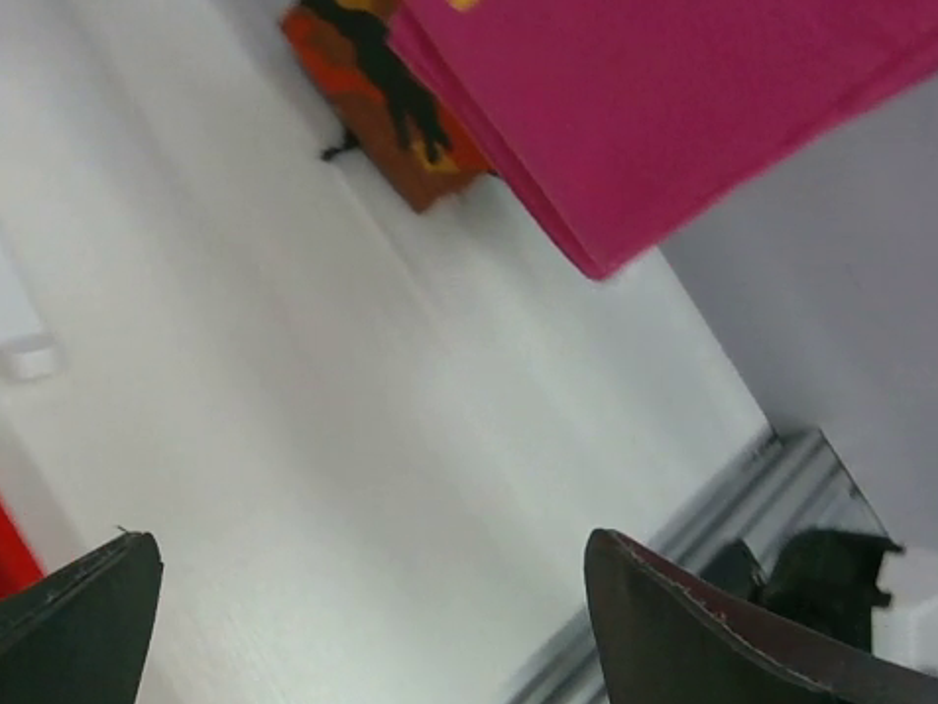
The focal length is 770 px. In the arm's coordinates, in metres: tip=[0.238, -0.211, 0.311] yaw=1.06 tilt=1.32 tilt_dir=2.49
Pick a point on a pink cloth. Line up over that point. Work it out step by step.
Pink cloth: pixel (622, 99)
Where the gripper would land: (104, 699)
Error right in the picture ~ 0.180 m
Error up in the picture ~ 0.283 m
Picture right, in the arm's axes = (cos(yaw), sin(yaw)) = (cos(1.06), sin(1.06)) = (0.489, 0.872)
Picture up, in the arm's axes = (-sin(yaw), cos(yaw)) = (-0.872, 0.489)
Move = error right * picture right + error up * picture up = 0.180 * (0.489, 0.872) + 0.283 * (-0.872, 0.489) = (-0.159, 0.295) m
Target = tip + move = (0.238, -0.211) + (-0.159, 0.295) = (0.079, 0.084) m
Distance to move = sqrt((-0.159)**2 + 0.295**2) = 0.335 m
Lined up before moving (within 0.02 m)? 0.335 >= 0.02, so no
